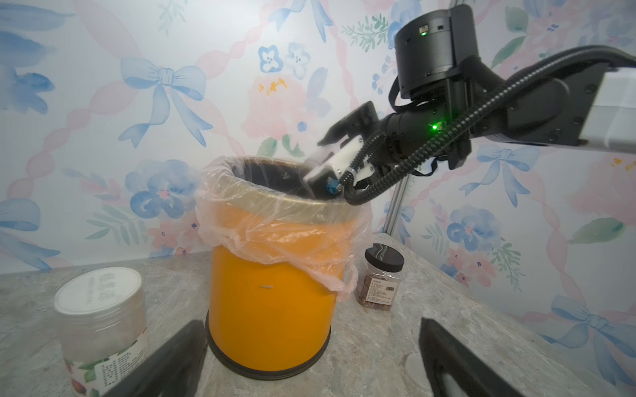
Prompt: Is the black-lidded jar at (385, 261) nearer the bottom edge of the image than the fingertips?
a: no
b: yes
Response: a

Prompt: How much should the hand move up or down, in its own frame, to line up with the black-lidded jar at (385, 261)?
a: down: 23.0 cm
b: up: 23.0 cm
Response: a

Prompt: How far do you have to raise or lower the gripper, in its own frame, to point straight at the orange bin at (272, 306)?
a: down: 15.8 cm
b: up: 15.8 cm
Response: a

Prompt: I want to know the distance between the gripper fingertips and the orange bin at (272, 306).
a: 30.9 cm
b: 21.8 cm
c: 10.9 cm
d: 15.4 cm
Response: b

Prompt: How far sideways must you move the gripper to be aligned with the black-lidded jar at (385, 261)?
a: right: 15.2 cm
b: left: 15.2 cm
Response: a

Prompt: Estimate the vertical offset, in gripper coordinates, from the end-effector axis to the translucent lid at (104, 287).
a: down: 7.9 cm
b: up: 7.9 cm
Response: a

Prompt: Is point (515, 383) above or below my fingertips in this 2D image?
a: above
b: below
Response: b

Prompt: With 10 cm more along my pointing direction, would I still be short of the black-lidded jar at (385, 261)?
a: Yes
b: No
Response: a

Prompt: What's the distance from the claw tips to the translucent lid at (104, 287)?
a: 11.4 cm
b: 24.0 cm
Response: b

